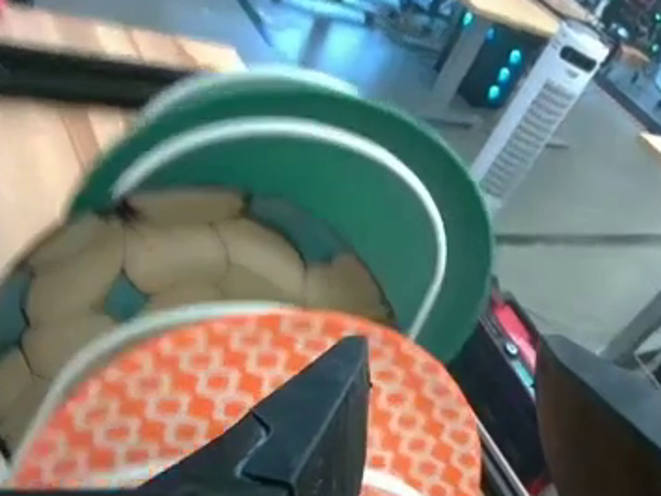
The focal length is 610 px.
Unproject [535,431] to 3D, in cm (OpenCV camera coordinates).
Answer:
(43.4, 38.9, 123.4)

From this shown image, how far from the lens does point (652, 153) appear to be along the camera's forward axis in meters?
1.632

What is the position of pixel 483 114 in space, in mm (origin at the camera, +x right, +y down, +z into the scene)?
(904, -788, 3512)

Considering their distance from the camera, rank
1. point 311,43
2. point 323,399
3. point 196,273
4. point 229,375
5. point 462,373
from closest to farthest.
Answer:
point 323,399 < point 229,375 < point 196,273 < point 462,373 < point 311,43

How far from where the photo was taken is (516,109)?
1.834 m

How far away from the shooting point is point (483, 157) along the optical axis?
77.37 inches

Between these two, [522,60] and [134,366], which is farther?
[522,60]

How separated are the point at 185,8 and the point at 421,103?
1.241m

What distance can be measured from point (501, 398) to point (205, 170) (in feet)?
3.823

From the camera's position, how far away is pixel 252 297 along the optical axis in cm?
27.0

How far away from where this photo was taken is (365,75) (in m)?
3.254

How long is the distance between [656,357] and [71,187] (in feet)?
7.221

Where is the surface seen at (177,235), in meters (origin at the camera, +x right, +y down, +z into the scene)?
(-0.067, -0.005, 0.281)

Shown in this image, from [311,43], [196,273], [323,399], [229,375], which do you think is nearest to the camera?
[323,399]

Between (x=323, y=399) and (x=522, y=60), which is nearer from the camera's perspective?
(x=323, y=399)

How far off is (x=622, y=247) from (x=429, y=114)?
1.212 meters

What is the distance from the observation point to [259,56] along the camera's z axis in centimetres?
292.6

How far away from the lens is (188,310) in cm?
25.9

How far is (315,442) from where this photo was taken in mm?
67

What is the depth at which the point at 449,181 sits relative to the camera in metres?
0.324

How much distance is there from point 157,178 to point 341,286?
0.333 ft

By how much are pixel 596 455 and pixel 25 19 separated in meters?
0.777
